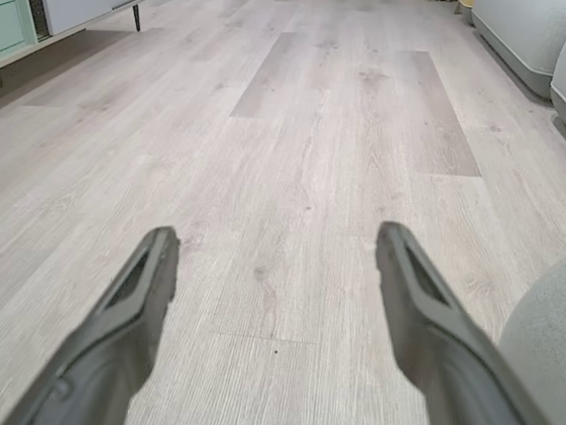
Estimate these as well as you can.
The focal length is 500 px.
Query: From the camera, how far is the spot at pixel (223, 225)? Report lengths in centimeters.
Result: 112.5 cm
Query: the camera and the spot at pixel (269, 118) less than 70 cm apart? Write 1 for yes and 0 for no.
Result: 0
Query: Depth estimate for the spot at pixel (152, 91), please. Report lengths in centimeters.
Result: 185.6 cm
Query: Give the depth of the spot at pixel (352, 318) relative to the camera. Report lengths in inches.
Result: 35.1 in
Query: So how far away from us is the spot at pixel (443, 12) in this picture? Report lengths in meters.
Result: 3.057 m
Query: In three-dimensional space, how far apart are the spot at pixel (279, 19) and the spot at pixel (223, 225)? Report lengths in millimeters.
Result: 2175 mm
